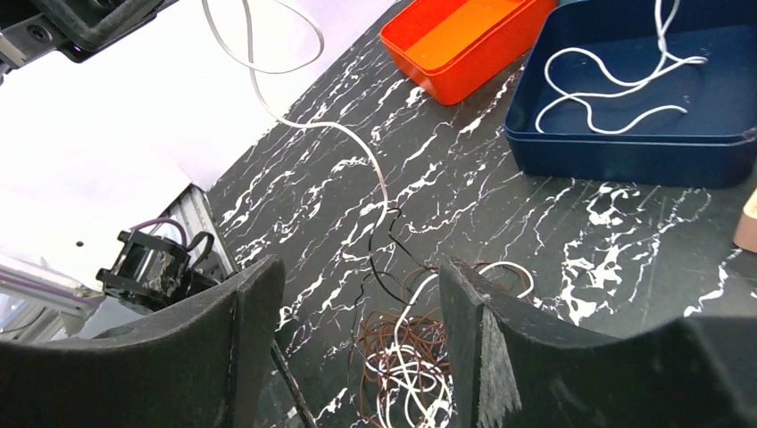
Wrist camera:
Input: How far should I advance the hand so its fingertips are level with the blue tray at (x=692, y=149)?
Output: 0.130 m
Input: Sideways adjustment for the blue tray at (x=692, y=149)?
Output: 0.235 m to the right
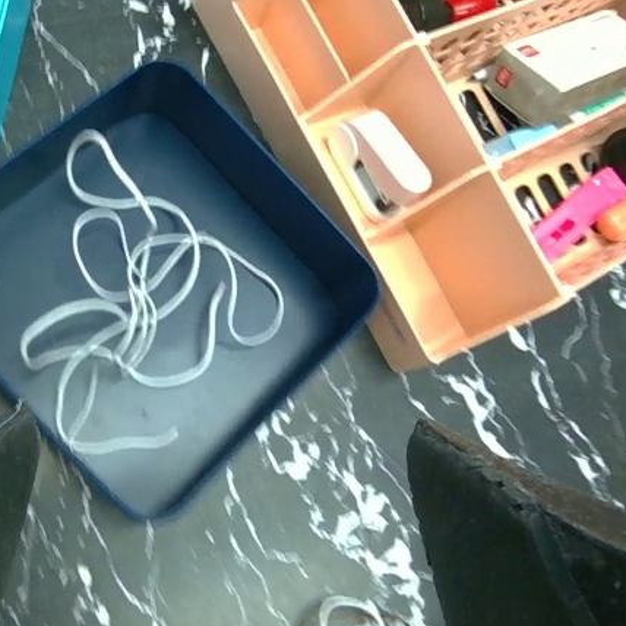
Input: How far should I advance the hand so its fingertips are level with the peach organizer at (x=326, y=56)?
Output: 0.282 m
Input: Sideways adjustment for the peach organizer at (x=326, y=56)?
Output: 0.060 m to the right
